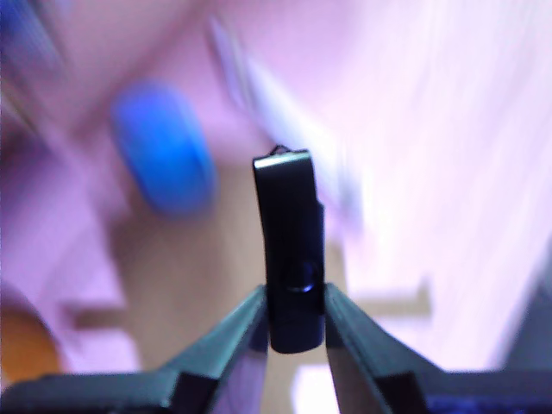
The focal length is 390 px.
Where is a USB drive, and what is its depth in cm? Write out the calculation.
Position in the image: (290, 250)
Opposite edges: (265, 252), (324, 246)
Apparent size = √((324 − 265)² + (252 − 246)²) = 59 px
True size ≈ 1.8 cm
Depth = focal length × true size ÷ apparent size = 390 × 1.8 ÷ 59 = 11.9 cm
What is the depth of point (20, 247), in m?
0.213
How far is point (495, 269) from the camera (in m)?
0.216
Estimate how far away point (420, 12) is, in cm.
24.2
